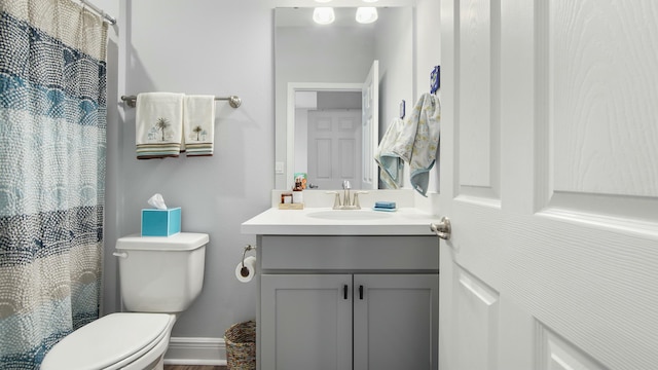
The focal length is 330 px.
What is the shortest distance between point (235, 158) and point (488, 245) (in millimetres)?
1493

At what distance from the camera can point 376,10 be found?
187 cm

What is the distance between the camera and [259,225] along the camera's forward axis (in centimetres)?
122

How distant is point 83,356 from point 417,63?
1.91m

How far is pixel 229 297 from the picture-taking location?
1881 mm

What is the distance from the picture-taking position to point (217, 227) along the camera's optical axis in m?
1.88

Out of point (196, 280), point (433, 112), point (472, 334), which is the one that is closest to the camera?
point (472, 334)

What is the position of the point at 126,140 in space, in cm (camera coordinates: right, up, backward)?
(-116, 26, -189)

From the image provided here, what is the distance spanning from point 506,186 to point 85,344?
1.43 m

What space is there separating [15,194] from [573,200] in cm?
166

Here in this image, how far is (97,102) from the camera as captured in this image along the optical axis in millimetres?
1653

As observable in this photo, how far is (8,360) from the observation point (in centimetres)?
121

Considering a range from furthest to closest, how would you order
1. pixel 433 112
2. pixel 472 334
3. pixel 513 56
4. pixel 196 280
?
1. pixel 196 280
2. pixel 433 112
3. pixel 472 334
4. pixel 513 56

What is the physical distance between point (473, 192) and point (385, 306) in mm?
660

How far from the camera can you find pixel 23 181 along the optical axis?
122 centimetres

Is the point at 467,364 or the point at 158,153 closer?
the point at 467,364

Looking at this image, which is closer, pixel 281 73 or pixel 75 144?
pixel 75 144

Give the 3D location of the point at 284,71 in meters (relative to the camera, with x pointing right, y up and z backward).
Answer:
(-0.26, 0.65, -1.88)

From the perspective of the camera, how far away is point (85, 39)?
158 centimetres

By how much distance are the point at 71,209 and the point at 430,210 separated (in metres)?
1.65

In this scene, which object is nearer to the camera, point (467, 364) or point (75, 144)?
point (467, 364)

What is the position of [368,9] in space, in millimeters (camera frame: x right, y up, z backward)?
(224, 991, -1861)

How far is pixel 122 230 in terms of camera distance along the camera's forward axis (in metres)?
1.88
